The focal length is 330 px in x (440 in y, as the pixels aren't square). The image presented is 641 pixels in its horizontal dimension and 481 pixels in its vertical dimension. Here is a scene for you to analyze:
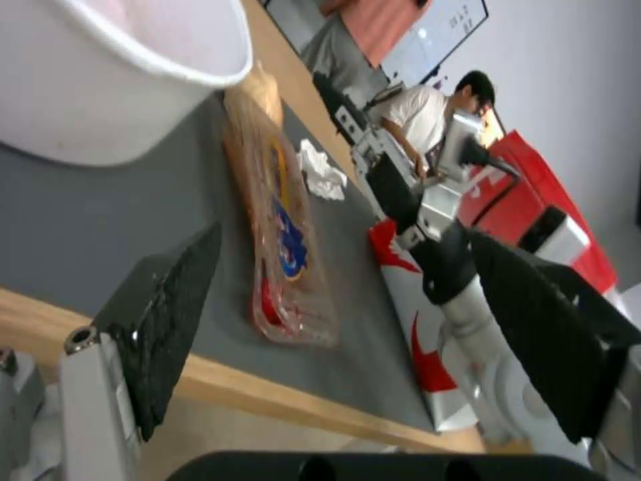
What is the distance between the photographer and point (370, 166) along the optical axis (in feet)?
0.934

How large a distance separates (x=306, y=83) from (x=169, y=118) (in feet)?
1.863

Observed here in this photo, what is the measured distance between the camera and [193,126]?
309mm

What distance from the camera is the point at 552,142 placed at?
3.780m

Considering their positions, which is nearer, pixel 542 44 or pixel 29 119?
pixel 29 119

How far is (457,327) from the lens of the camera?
0.290m

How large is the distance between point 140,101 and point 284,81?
1.540 ft

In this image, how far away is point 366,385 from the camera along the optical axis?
1.165ft

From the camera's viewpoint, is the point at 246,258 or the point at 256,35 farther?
the point at 256,35

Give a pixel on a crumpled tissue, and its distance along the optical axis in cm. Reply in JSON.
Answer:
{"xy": [320, 174], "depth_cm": 45.5}

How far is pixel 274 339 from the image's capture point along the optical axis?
9.81 inches

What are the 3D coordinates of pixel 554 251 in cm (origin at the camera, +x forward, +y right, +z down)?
(31.2, 22.9, 0.8)

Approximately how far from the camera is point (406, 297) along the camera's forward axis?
0.526 metres

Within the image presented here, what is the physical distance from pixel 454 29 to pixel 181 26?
3.443 m

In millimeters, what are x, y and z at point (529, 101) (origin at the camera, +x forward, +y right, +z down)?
(3525, 2300, -1146)

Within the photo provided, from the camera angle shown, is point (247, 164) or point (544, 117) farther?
point (544, 117)

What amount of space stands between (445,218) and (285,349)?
15.8 centimetres

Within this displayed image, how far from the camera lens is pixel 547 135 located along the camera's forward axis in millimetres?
3751
